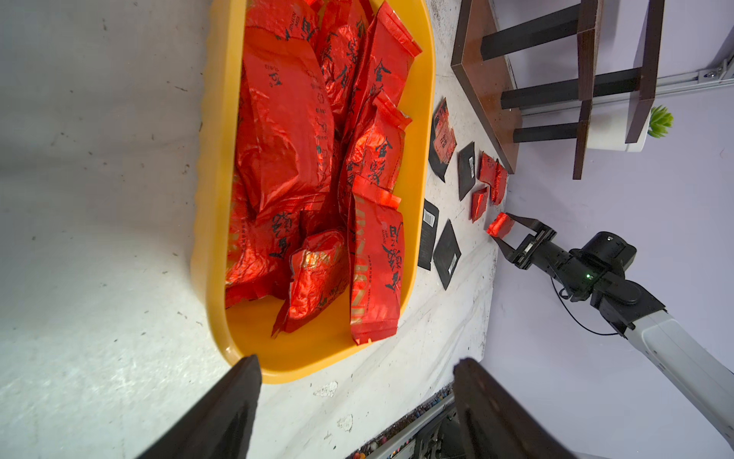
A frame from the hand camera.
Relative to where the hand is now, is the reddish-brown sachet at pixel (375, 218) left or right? Right.
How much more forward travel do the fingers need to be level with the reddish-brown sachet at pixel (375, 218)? Roughly 11.3 cm.
